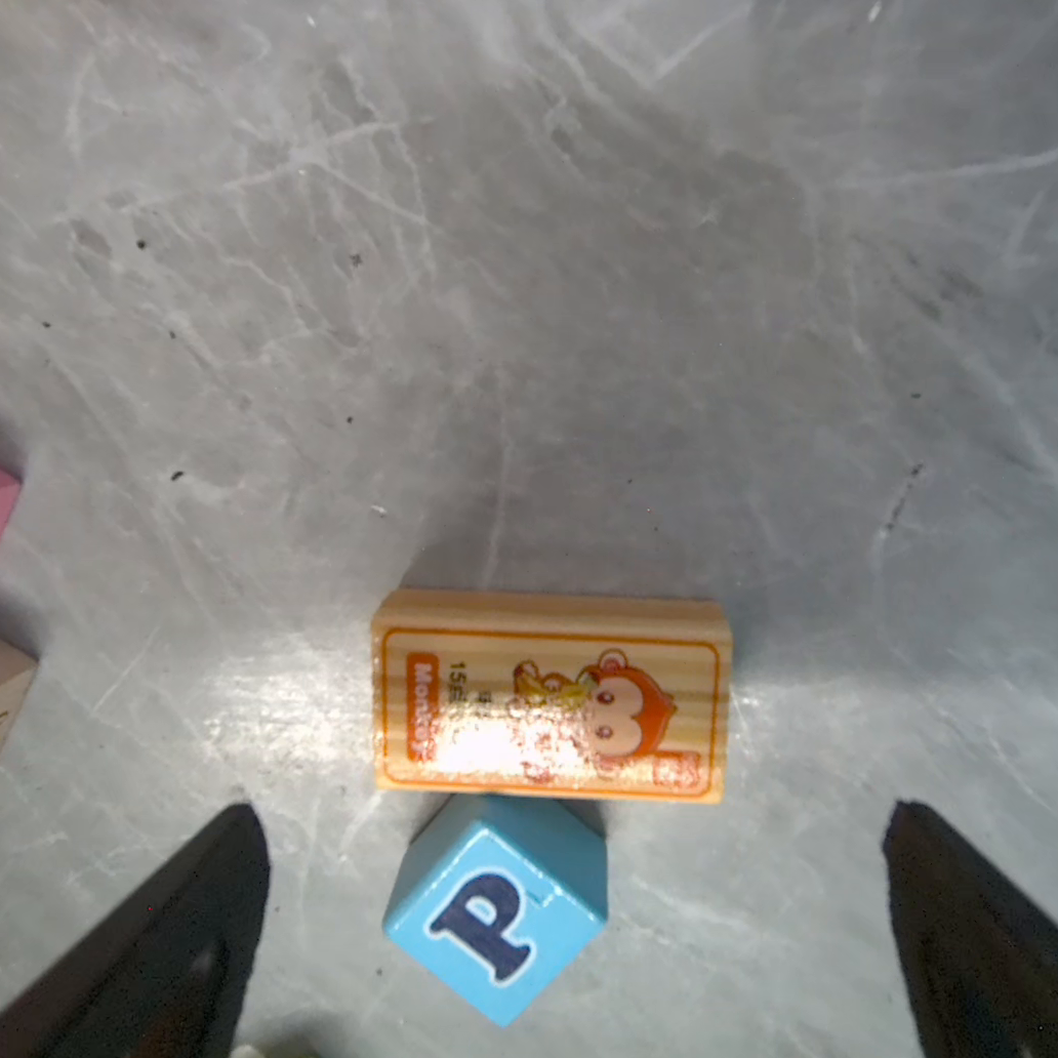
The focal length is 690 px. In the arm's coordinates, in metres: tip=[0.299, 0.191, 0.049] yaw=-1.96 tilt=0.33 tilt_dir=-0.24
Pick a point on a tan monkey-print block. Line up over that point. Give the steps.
Tan monkey-print block: at (550, 694)
Spot straight below the gripper: (576, 744)
Offset right in the picture ≈ -0.004 m
Offset up in the picture ≈ 0.008 m
Picture right, in the arm's axes = (cos(yaw), sin(yaw)) = (cos(-1.96), sin(-1.96)) = (-0.379, -0.925)
Picture up, in the arm's axes = (-sin(yaw), cos(yaw)) = (0.925, -0.379)
Move = offset right × picture right + offset up × picture up = -0.004 × (-0.379, -0.925) + 0.008 × (0.925, -0.379) = (0.009, 0.001) m
Goal = tip + move = (0.299, 0.191) + (0.009, 0.001) = (0.308, 0.192) m
Distance to move = √(0.009² + 0.001²) = 0.009 m
Lined up to begin with (within 0.02 m)? 0.009 < 0.02, so yes
